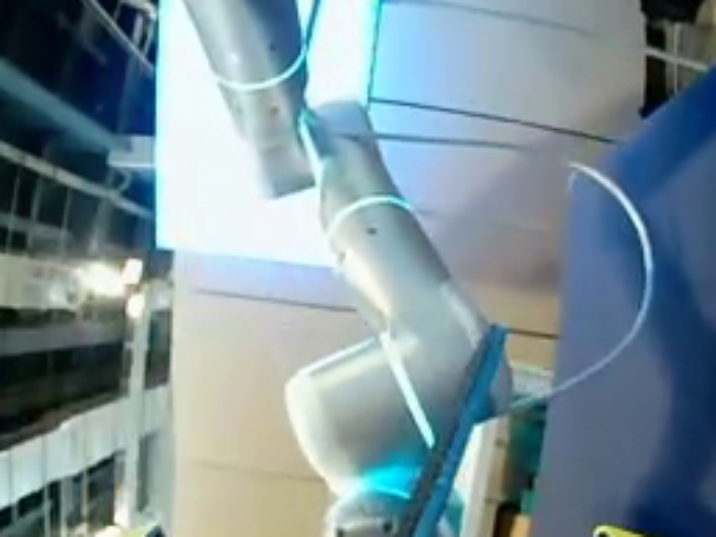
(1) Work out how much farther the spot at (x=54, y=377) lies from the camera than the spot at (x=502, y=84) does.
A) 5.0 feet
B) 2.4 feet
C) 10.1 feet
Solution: C) 10.1 feet
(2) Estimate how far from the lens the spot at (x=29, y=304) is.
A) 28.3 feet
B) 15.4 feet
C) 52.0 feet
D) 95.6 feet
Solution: B) 15.4 feet
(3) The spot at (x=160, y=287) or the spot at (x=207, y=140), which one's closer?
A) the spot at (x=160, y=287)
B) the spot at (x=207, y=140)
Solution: B) the spot at (x=207, y=140)
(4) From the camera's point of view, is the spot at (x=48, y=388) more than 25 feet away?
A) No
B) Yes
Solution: A) No
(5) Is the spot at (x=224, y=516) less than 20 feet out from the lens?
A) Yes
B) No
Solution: A) Yes
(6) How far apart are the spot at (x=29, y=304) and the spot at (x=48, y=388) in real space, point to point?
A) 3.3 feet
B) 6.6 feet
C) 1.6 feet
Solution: A) 3.3 feet
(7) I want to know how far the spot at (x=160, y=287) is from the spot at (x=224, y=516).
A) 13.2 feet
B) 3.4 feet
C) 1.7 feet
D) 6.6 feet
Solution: A) 13.2 feet
